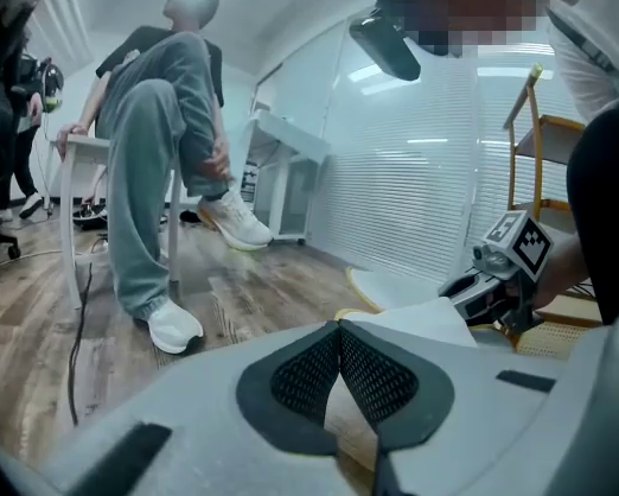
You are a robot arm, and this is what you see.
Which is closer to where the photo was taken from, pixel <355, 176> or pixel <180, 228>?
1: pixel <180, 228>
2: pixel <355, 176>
2

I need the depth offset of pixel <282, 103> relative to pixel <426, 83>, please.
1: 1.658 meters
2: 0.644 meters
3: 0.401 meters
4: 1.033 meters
4

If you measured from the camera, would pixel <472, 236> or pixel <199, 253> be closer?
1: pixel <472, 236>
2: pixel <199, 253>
1

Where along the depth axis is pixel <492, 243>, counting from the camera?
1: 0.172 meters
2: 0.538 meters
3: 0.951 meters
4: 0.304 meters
1

